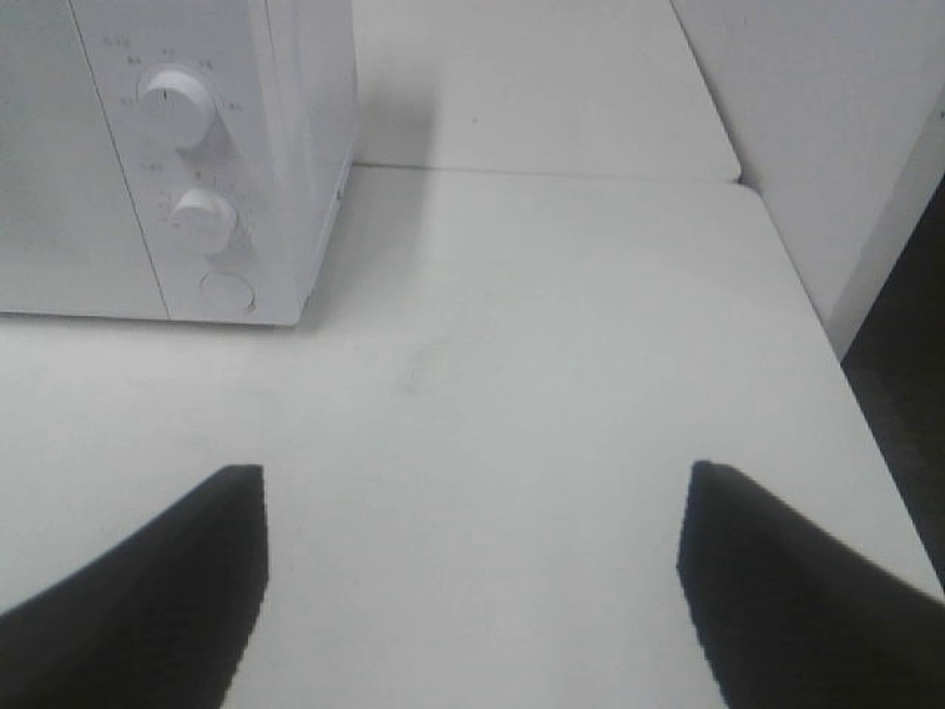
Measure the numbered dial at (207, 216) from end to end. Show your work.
Physical size ≈ 4.2 cm
Opposite edges: (185, 249), (222, 196)
Size in pixels = √((222 − 185)² + (249 − 196)²) = 65 px
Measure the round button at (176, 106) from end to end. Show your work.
Physical size ≈ 3.6 cm
Opposite edges: (148, 120), (210, 91)
Size in pixels = √((210 − 148)² + (120 − 91)²) = 68 px
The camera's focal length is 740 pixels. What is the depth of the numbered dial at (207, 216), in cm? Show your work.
Distance = focal length × physical size ÷ size in pixels = 740 × 4.2 ÷ 65 = 47.8 cm
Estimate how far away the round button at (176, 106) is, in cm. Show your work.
Distance = focal length × physical size ÷ size in pixels = 740 × 3.6 ÷ 68 = 39.2 cm
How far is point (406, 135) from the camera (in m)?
0.763
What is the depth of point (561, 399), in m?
0.508
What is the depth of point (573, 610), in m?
0.397
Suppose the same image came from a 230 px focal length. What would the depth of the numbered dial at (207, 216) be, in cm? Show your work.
Distance = focal length × physical size ÷ size in pixels = 230 × 4.2 ÷ 65 = 14.9 cm
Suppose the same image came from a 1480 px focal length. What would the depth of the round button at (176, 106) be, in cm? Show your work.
Distance = focal length × physical size ÷ size in pixels = 1480 × 3.6 ÷ 68 = 78.4 cm
